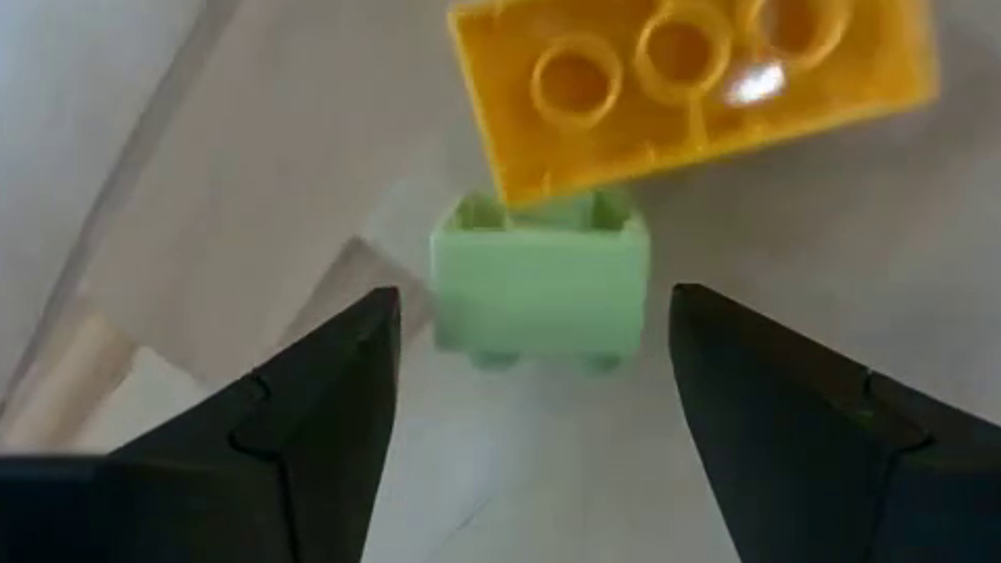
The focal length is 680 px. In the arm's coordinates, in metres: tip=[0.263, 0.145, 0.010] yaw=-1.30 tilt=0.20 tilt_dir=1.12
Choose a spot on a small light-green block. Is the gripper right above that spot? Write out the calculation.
Small light-green block: at (541, 282)
Where the gripper would land: (541, 311)
Gap right in the picture ≈ 0.000 m
Gap up in the picture ≈ 0.008 m
Picture right, in the arm's axes = (cos(yaw), sin(yaw)) = (cos(-1.30), sin(-1.30)) = (0.267, -0.964)
Picture up, in the arm's axes = (-sin(yaw), cos(yaw)) = (0.964, 0.267)
Move = gap right * picture right + gap up * picture up = 0.000 * (0.267, -0.964) + 0.008 * (0.964, 0.267) = (0.008, 0.002) m
Goal = tip + move = (0.263, 0.145) + (0.008, 0.002) = (0.271, 0.147) m
Length of the move = sqrt(0.008^2 + 0.002^2) = 0.008 m
Lined up (within 0.02 m)? 0.008 < 0.02, so yes
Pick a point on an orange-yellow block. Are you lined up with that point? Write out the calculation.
Orange-yellow block: at (703, 42)
Where the gripper would land: (541, 311)
Gap right in the picture ≈ 0.023 m
Gap up in the picture ≈ 0.042 m
Picture right, in the arm's axes = (cos(yaw), sin(yaw)) = (cos(-1.30), sin(-1.30)) = (0.267, -0.964)
Picture up, in the arm's axes = (-sin(yaw), cos(yaw)) = (0.964, 0.267)
Move = gap right * picture right + gap up * picture up = 0.023 * (0.267, -0.964) + 0.042 * (0.964, 0.267) = (0.047, -0.011) m
Goal = tip + move = (0.263, 0.145) + (0.047, -0.011) = (0.310, 0.134) m
Length of the move = sqrt(0.047^2 + (-0.011)^2) = 0.048 m
Lined up (within 0.02 m)? 0.048 >= 0.02, so no
